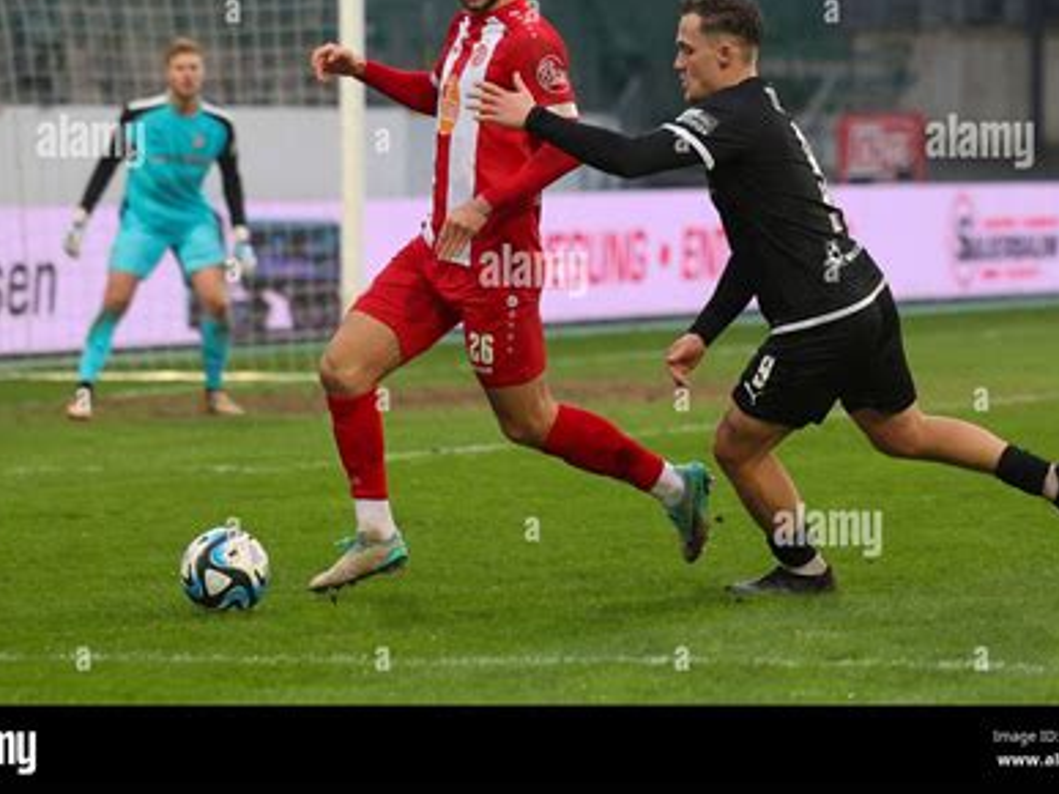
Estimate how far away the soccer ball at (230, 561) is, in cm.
981.2
